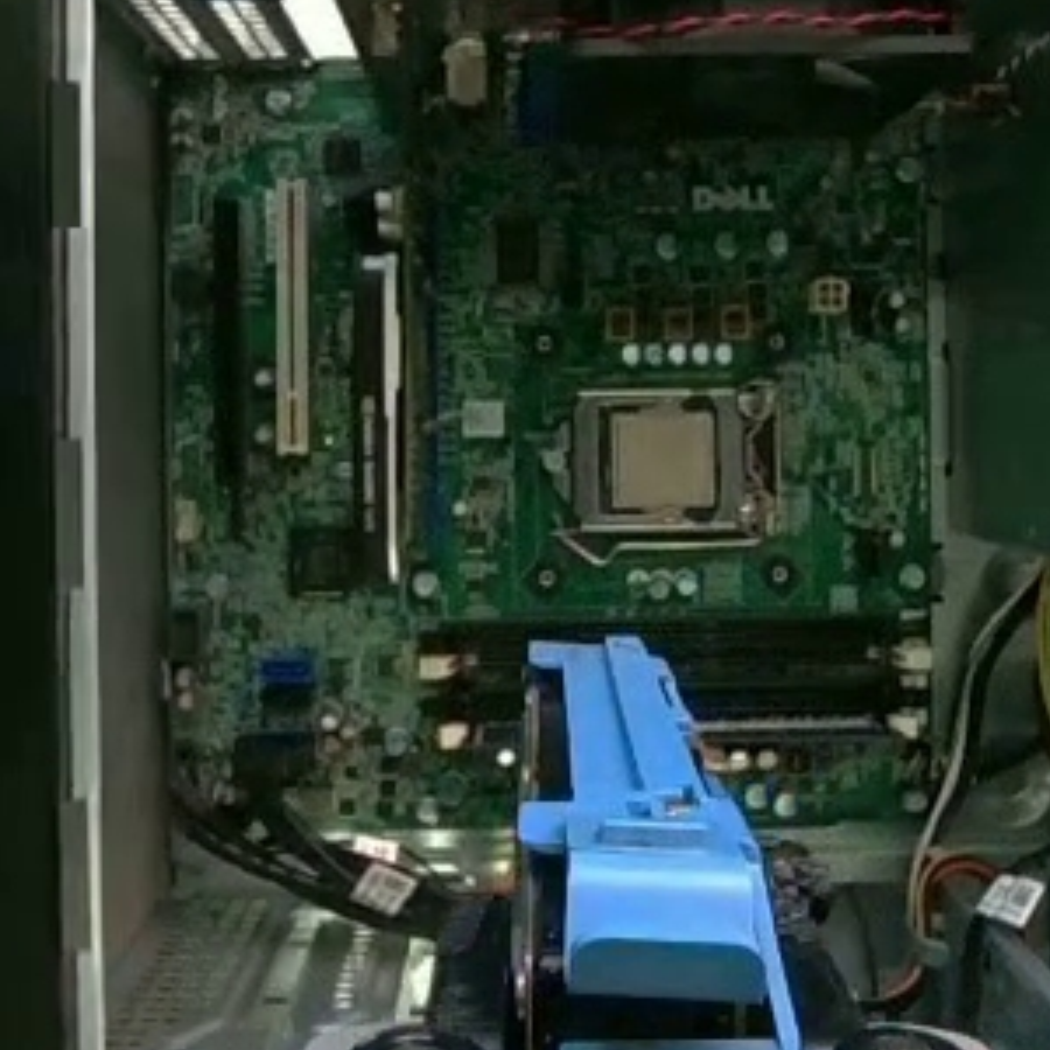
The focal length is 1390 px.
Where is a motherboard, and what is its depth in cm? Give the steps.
Location: (523, 376)
Opposite edges: (169, 437), (929, 437)
Size in the image = 929 − 169 = 760 px
Real size ≈ 24.3 cm
Distance = focal length × real size ÷ size in the image = 1390 × 24.3 ÷ 760 = 44.4 cm
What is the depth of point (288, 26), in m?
0.399
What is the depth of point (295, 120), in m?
0.443
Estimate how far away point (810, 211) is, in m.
0.447
